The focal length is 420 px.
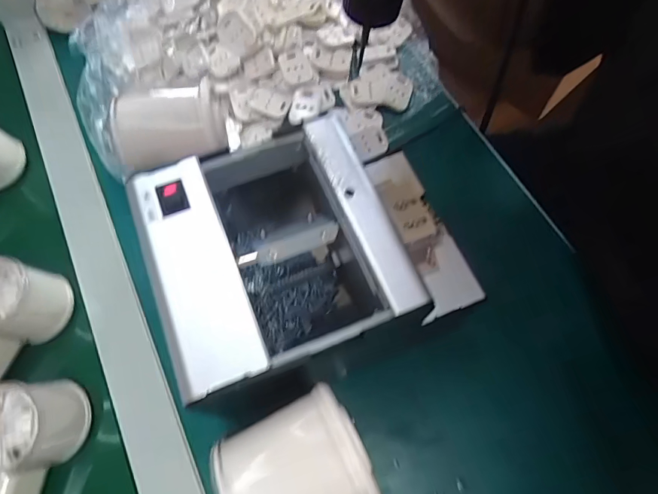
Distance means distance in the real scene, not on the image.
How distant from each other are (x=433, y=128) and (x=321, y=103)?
0.370 ft

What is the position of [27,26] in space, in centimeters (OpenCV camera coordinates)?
(-32.9, -24.0, 46.1)

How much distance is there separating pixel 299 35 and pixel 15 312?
13.84 inches

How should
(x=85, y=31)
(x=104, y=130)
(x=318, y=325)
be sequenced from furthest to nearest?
1. (x=85, y=31)
2. (x=104, y=130)
3. (x=318, y=325)

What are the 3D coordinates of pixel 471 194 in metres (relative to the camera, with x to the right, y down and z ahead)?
(0.149, -0.055, 0.441)

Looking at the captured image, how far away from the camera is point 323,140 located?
0.773ft

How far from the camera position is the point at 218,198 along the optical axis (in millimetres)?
254

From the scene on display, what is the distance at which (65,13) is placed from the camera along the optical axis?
0.45m

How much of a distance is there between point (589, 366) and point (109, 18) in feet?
1.89

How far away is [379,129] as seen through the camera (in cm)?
40.5

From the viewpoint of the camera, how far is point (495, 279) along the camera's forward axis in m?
0.45

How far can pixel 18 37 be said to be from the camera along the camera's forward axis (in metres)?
0.46

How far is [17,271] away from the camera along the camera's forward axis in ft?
1.01

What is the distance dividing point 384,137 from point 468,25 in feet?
0.38

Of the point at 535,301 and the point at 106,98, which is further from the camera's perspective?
the point at 535,301

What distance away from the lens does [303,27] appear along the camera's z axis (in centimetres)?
43.8

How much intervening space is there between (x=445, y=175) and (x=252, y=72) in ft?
0.72

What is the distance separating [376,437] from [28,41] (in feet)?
1.78

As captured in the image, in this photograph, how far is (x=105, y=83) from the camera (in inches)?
14.85

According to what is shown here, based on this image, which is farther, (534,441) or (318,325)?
(534,441)

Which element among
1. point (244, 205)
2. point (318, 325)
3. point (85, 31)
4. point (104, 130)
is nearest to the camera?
point (244, 205)

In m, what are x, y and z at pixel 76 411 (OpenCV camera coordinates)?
(-0.184, 0.120, 0.309)

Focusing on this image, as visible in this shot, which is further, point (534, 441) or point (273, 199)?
point (534, 441)
